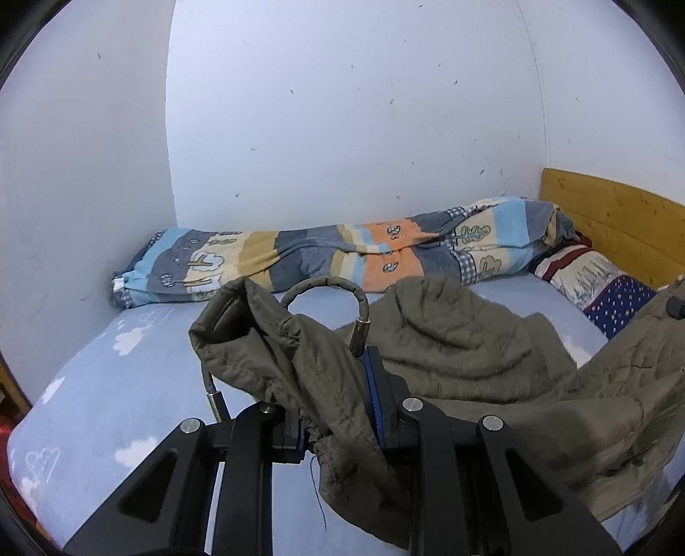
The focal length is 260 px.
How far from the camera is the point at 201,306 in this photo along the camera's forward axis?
69.5cm

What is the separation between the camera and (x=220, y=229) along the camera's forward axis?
114.9 centimetres

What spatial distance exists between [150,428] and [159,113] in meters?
1.294

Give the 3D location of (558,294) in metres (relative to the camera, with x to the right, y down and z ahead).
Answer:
(0.690, 0.027, 0.622)

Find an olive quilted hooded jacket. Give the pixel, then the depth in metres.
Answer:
[492, 376], 0.329 metres

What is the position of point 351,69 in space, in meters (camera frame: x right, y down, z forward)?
(0.047, -0.928, 0.842)

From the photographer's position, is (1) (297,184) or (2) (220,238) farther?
(1) (297,184)

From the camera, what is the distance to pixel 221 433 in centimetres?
6.5

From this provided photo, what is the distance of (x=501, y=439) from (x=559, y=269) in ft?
3.055

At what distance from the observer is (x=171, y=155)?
975 millimetres

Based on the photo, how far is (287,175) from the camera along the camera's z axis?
41.50 inches

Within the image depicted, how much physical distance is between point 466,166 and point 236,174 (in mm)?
1048

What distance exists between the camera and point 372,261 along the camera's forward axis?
28.98 inches

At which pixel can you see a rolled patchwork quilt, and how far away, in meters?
(343, 261), 0.725 meters

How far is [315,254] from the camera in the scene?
2.399 ft

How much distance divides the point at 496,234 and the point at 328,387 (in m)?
0.844

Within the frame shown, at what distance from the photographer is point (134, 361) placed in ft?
1.513

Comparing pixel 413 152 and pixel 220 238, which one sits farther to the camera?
pixel 413 152

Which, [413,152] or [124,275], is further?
[413,152]

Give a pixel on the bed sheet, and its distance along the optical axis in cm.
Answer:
(129, 385), 38.9 cm
